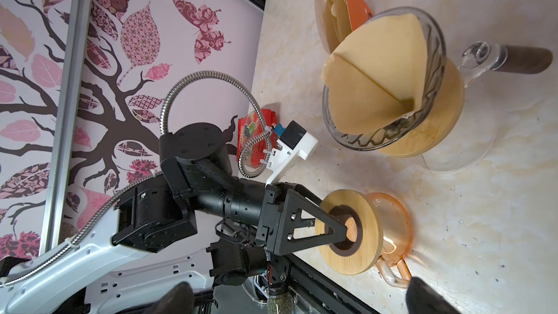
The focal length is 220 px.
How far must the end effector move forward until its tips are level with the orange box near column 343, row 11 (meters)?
Around 0.342 m
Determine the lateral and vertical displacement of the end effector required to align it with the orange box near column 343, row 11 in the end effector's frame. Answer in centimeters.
7.4 cm to the right, then 13.7 cm up
